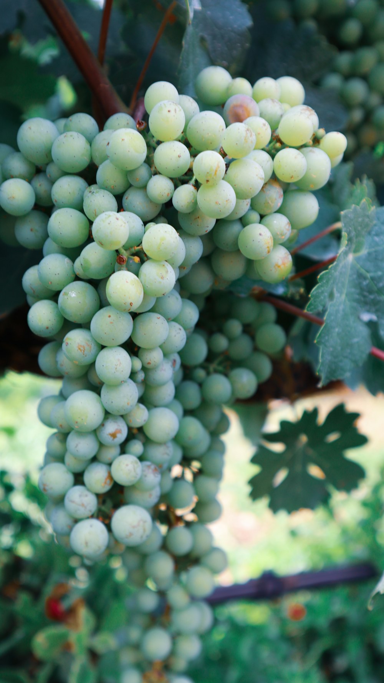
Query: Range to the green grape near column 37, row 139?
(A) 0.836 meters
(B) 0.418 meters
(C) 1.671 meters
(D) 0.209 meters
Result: (D) 0.209 meters
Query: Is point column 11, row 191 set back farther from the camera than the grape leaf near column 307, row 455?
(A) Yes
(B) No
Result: (B) No
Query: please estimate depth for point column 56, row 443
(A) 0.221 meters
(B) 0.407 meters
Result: (A) 0.221 meters
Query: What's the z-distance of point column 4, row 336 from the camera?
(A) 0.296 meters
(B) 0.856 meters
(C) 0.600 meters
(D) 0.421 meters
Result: (A) 0.296 meters
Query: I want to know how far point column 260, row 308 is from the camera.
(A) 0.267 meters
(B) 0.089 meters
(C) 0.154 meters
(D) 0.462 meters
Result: (A) 0.267 meters
